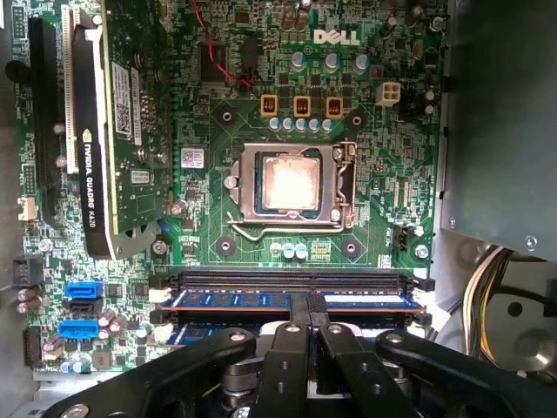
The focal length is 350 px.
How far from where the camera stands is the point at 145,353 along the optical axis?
21.1 cm

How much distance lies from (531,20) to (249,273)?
180 millimetres

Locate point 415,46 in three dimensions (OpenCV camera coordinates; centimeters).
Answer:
(7.8, -9.5, 19.5)

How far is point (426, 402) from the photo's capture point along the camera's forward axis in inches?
3.95

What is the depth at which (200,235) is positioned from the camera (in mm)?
204

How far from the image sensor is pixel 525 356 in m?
0.231

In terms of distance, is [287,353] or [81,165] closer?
[287,353]

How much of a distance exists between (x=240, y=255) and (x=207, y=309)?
0.136 feet

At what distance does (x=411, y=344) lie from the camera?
0.356ft

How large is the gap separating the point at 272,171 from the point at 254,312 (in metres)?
0.078

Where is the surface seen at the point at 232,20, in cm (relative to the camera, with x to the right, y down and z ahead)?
(-2.6, -10.8, 19.2)

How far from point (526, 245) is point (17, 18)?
279 millimetres

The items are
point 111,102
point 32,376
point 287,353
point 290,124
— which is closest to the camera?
point 287,353

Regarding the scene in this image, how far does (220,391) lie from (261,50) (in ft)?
0.565

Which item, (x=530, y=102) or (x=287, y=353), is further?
(x=530, y=102)

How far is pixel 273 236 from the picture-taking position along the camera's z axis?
0.205 meters

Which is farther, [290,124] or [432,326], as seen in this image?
[432,326]

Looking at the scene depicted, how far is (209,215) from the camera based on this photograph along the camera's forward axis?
8.00 inches

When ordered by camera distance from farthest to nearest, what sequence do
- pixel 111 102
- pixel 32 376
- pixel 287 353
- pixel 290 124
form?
pixel 32 376 > pixel 290 124 > pixel 111 102 > pixel 287 353

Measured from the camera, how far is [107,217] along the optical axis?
13.0 centimetres

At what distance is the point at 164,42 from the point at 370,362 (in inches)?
7.13

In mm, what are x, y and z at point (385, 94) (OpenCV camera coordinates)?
(59, -65, 190)

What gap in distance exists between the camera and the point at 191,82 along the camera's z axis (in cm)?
19.5
